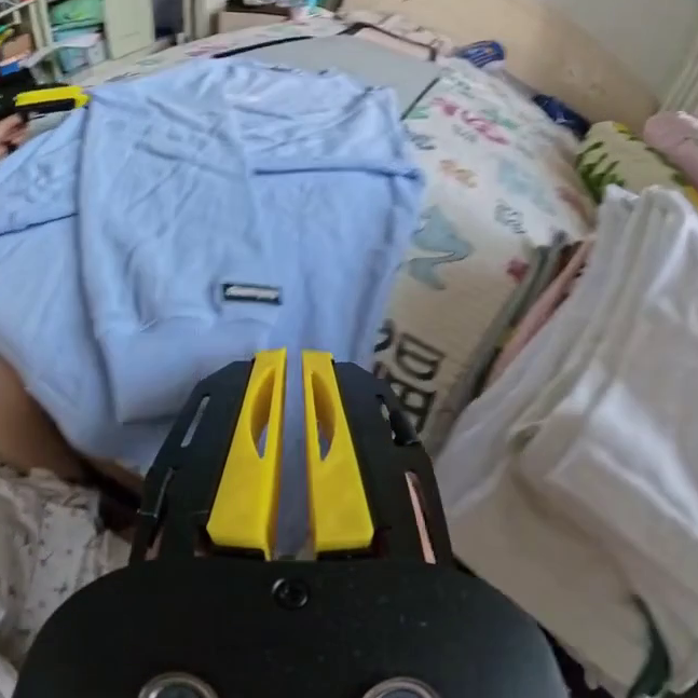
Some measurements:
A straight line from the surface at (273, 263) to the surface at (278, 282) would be 2.2 centimetres long.
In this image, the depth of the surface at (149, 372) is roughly 22.6 centimetres.
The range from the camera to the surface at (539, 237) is 50.2 centimetres.
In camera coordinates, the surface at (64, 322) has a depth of 21.9 centimetres.
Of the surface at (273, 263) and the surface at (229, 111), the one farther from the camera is the surface at (229, 111).
